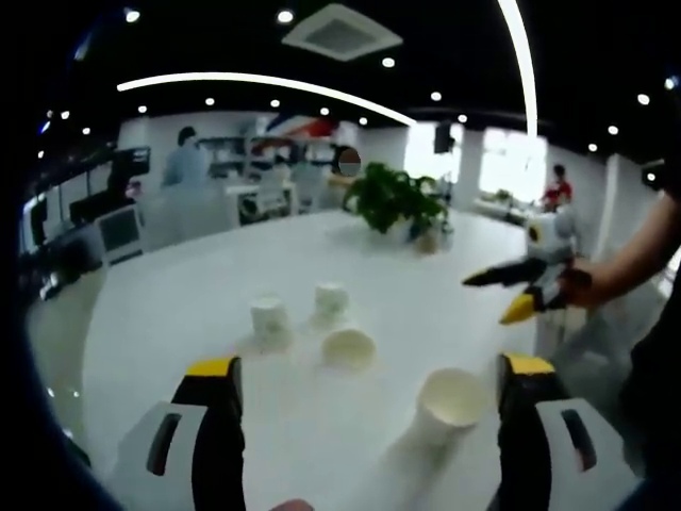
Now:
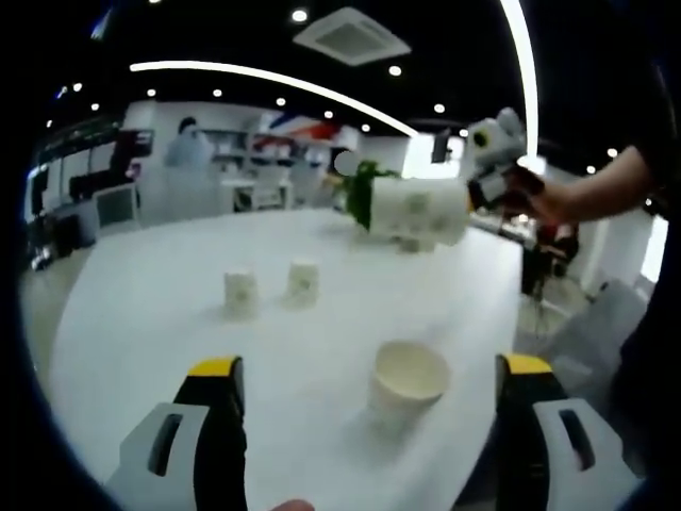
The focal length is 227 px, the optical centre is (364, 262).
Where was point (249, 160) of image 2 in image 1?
[249, 164]
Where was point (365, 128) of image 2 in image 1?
[363, 121]
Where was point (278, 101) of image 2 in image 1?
[272, 103]
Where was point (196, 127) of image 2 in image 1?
[194, 138]
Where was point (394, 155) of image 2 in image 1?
[394, 147]
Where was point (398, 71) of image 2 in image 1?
[391, 63]
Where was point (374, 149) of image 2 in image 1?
[373, 141]
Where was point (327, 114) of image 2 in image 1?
[323, 111]
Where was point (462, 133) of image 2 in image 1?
[461, 119]
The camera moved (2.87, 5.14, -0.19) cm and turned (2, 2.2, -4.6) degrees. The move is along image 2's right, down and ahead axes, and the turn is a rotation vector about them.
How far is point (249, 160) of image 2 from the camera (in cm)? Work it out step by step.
Same point in image 1: (249, 164)
Lens distortion: too large to triangulate
Estimated depth: about 419.6 cm
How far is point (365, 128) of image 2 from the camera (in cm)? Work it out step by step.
Same point in image 1: (363, 121)
Lens distortion: too large to triangulate
Estimated depth: about 585.6 cm
